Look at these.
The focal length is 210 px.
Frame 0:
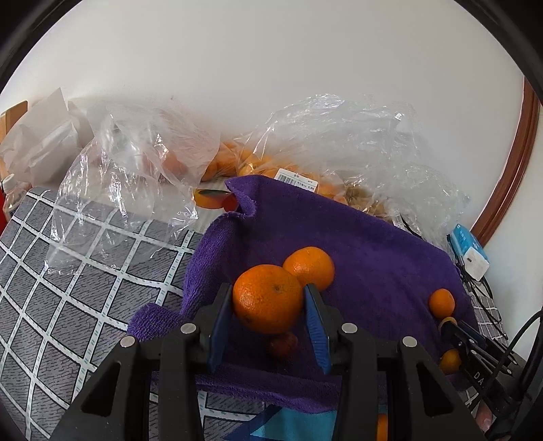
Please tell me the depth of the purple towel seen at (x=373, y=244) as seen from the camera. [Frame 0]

24.7 centimeters

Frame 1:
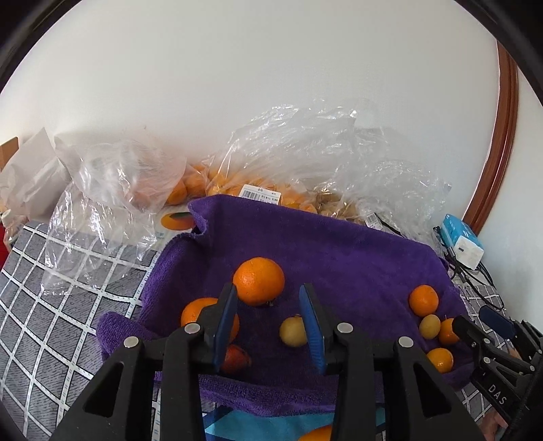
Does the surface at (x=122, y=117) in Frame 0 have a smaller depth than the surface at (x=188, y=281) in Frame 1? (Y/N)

N

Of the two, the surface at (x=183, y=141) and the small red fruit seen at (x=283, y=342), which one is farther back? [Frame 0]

The surface at (x=183, y=141)

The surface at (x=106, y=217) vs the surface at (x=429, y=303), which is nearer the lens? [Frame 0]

The surface at (x=106, y=217)

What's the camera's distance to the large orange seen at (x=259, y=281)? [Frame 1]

15.5 centimeters

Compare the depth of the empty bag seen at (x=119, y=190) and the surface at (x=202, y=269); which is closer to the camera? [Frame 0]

The surface at (x=202, y=269)

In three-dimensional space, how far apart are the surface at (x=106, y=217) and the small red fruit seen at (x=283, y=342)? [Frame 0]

18.9 centimeters

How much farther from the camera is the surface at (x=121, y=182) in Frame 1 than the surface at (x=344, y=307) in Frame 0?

3.5 centimeters

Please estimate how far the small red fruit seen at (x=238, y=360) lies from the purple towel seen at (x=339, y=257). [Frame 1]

17.7 centimeters

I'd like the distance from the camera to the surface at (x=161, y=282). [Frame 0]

13.9 centimeters

